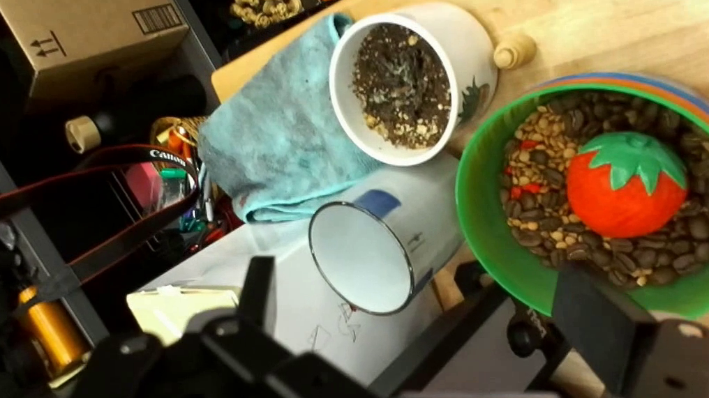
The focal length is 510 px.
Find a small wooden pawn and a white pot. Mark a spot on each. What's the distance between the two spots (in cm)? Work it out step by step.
Small wooden pawn: at (515, 51), depth ~ 25.7 cm
White pot: at (466, 47), depth ~ 25.7 cm
Gap across the image ~ 2.5 cm
Depth gap = 25.7 - 25.7 = 0.0 cm
Straight-line distance = sqrt(gap across the image**2 + depth gap**2) = sqrt(2.5**2 + 0.0**2) = 2.5 cm
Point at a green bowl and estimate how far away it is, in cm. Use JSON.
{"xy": [490, 256], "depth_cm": 27.0}
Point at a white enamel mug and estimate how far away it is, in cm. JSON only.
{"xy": [423, 218], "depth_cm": 27.9}
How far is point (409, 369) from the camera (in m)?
0.267
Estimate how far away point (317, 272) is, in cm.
31.9
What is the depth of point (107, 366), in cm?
9.9
